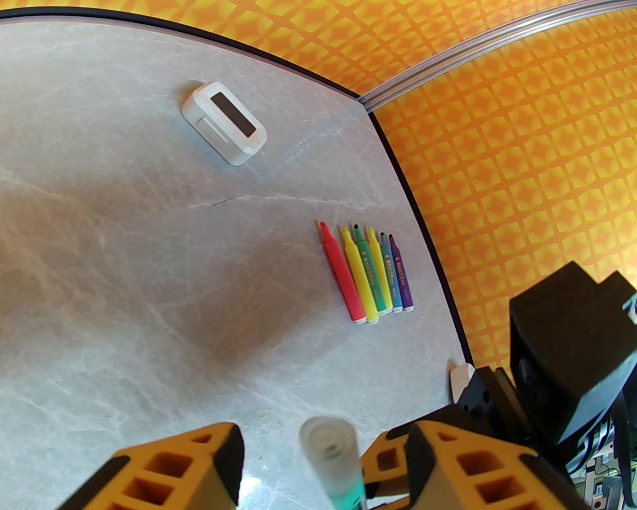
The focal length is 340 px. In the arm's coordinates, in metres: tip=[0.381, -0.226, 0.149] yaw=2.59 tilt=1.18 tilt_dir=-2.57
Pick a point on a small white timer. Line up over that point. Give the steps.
Small white timer: pixel (226, 124)
Going straight down, the gripper lands at: (141, 417)
Gap right in the picture ≈ 0.010 m
Gap up in the picture ≈ 0.249 m
Picture right, in the arm's axes = (cos(yaw), sin(yaw)) = (cos(2.59), sin(2.59)) = (-0.852, 0.524)
Picture up, in the arm's axes = (-sin(yaw), cos(yaw)) = (-0.524, -0.852)
Move = gap right * picture right + gap up * picture up = 0.010 * (-0.852, 0.524) + 0.249 * (-0.524, -0.852) = (-0.139, -0.207) m
Target = tip + move = (0.381, -0.226) + (-0.139, -0.207) = (0.242, -0.433) m
Distance to move = sqrt((-0.139)^2 + (-0.207)^2) = 0.249 m
Lined up before moving (within 0.02 m)? 0.249 >= 0.02, so no
